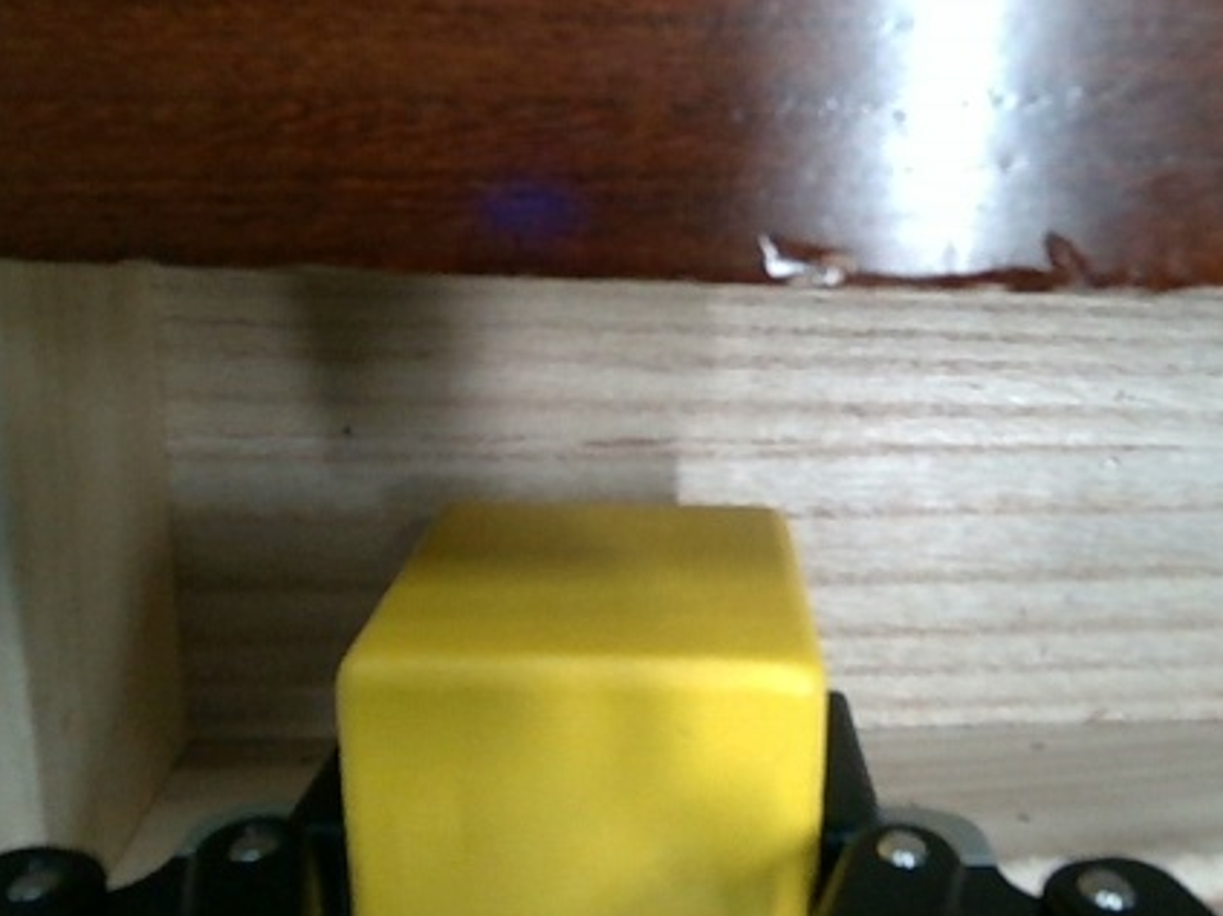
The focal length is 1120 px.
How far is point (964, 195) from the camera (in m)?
0.103
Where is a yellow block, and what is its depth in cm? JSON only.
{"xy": [582, 686], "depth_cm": 11.3}
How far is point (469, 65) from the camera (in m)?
0.097
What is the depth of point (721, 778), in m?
0.115
